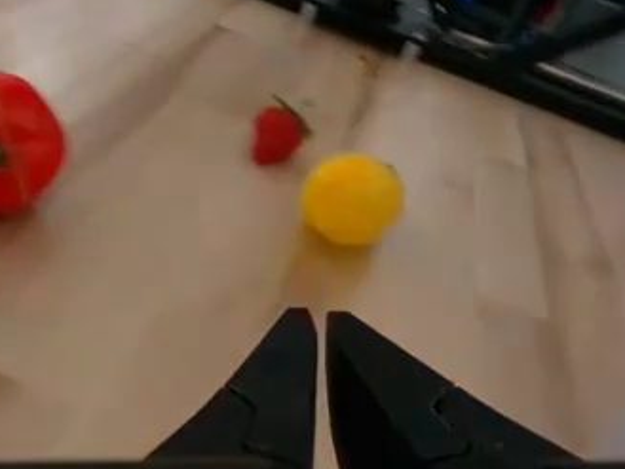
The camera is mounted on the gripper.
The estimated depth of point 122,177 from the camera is 30.2 centimeters.
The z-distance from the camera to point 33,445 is 17.8 centimeters.
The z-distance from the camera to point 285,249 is 30.0 centimeters.
